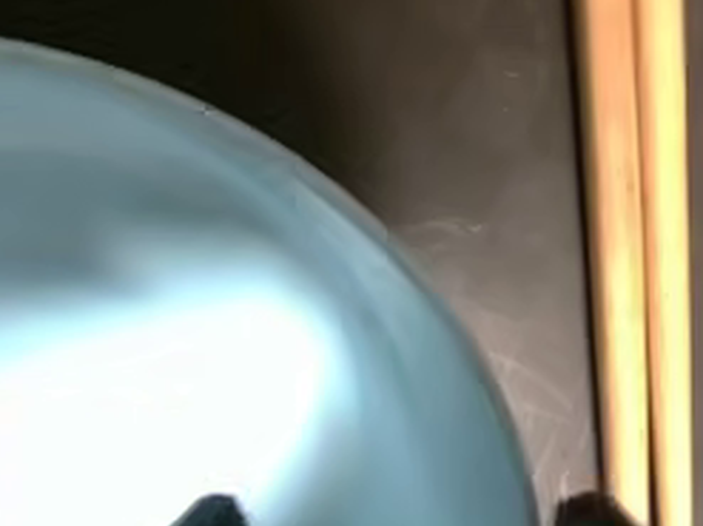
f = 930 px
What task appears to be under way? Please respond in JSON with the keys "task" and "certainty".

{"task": "possibly approaching or handling a rounded, glossy object", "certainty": "low"}

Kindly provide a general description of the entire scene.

A pale blue, glossy, rounded object with a bright reflection occupies much of the left side of the view. It rests against a dull, scratched grey-brown surface, and two light wooden strips run along the right side. Dark tips, probably belonging to the gripper, are visible at the bottom edge.

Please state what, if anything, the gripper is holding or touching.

The gripper does not appear to be holding anything, although its contact with nearby surfaces cannot be judged with certainty.

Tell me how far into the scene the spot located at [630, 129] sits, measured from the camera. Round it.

About 5 inches

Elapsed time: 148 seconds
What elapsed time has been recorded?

The recorded elapsed time is 148 seconds.

